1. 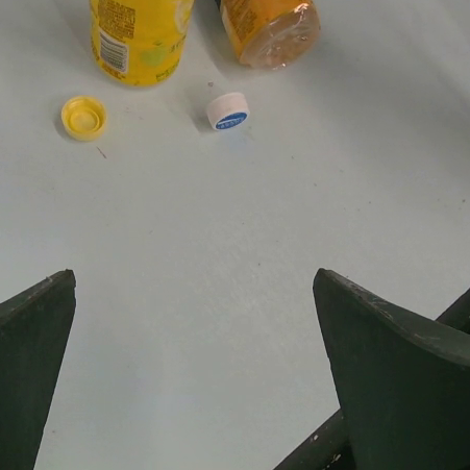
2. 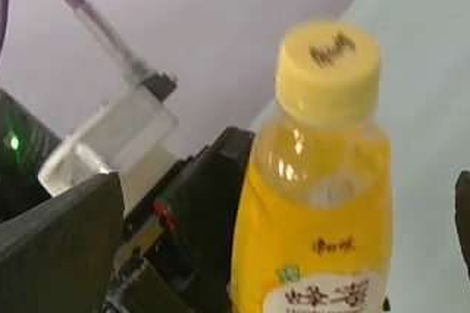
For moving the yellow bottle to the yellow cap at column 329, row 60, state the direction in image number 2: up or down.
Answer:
Up
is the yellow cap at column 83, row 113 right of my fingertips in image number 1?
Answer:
No
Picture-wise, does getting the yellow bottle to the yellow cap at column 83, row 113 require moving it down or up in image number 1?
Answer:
Down
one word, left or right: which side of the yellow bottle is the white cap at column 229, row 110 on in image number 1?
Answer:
Right
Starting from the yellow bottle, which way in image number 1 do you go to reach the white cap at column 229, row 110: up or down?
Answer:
Down
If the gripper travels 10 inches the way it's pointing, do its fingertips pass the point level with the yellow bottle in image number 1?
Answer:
Yes
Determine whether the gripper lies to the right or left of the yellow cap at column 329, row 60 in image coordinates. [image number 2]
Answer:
Left
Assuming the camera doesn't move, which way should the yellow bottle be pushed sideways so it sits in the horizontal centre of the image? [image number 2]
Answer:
Left
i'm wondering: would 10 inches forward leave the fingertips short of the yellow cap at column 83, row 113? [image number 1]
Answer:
No
